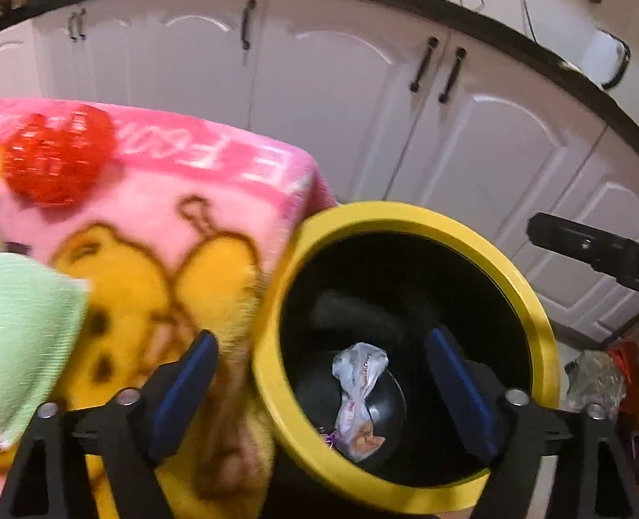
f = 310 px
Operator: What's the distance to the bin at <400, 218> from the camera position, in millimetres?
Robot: Close to 292 mm.
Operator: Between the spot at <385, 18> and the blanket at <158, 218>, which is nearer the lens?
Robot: The blanket at <158, 218> is nearer.
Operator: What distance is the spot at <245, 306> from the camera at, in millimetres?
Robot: It's 153 mm away.
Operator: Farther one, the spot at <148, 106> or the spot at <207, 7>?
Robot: Farther: the spot at <148, 106>
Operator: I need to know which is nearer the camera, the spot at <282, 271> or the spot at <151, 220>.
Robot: The spot at <151, 220> sits closer.
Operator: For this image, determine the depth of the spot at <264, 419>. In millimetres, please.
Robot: It's about 163 mm away.
